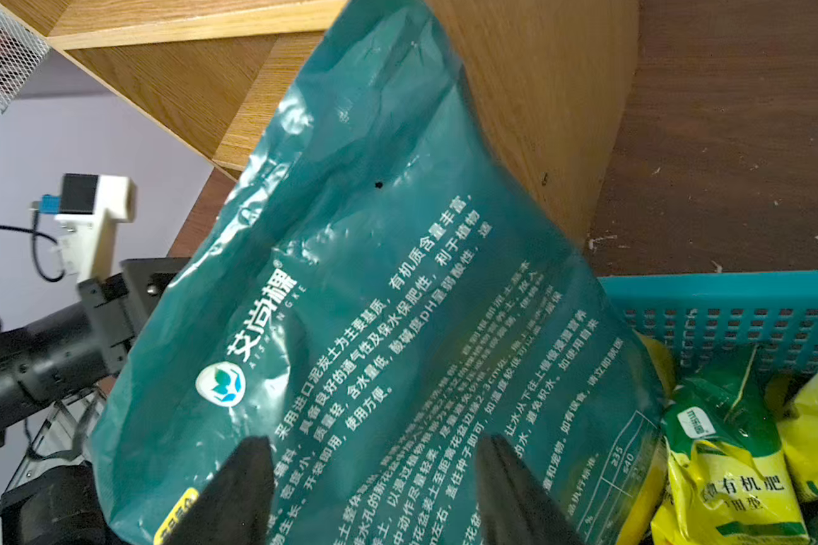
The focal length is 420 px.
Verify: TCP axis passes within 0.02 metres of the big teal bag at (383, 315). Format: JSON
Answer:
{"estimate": true}
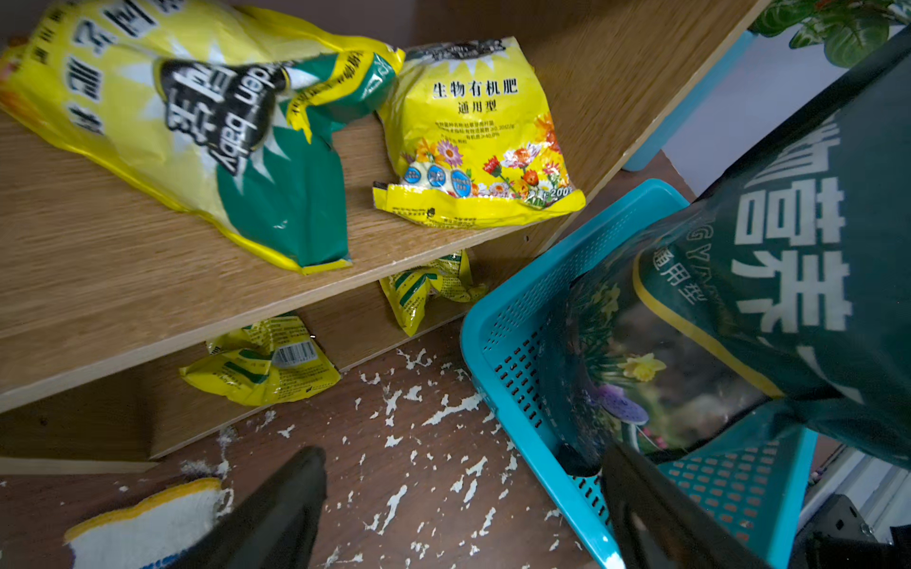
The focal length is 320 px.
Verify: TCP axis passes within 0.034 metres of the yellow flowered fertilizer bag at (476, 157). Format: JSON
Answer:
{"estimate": false}
